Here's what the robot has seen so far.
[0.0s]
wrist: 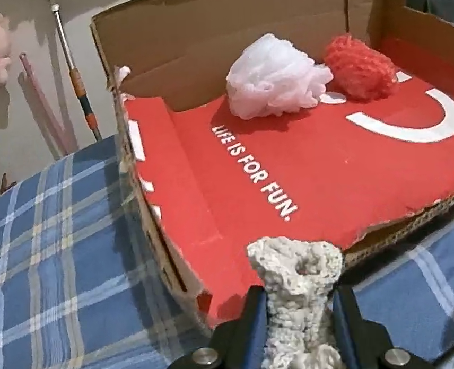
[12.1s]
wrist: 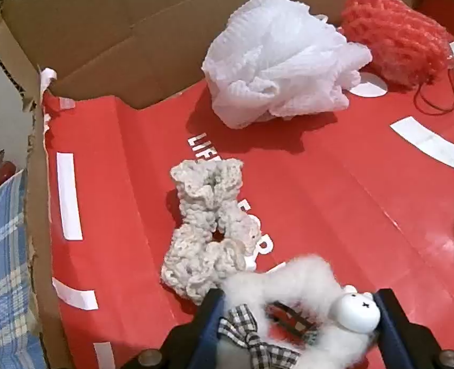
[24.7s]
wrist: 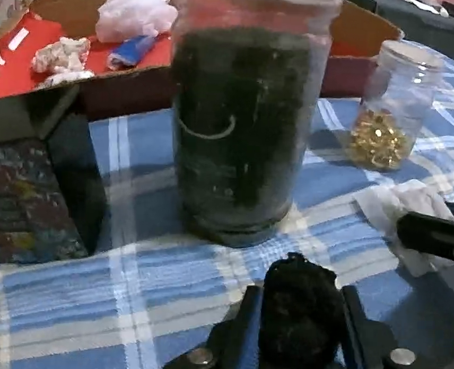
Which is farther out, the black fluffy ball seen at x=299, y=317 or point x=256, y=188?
Point x=256, y=188
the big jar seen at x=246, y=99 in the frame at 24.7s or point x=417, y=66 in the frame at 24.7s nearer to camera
The big jar seen at x=246, y=99 in the frame at 24.7s
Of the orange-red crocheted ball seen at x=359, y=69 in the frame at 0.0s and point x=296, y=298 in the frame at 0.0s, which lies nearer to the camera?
Point x=296, y=298 in the frame at 0.0s
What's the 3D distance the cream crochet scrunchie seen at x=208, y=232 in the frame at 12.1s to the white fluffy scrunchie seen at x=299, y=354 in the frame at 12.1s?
6.9 centimeters
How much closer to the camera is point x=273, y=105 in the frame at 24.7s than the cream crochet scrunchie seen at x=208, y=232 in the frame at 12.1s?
4.1 centimeters
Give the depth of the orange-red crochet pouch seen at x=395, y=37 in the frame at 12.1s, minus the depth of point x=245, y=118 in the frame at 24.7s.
7.0 centimeters
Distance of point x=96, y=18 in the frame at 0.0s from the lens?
26.1 centimeters
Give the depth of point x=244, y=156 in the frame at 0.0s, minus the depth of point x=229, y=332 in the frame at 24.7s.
18.2 centimeters
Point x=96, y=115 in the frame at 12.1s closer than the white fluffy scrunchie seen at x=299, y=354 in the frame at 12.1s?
No
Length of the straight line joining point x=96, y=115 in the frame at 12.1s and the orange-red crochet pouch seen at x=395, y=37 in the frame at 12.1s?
20.0 centimeters
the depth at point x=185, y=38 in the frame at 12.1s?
21.4 centimeters
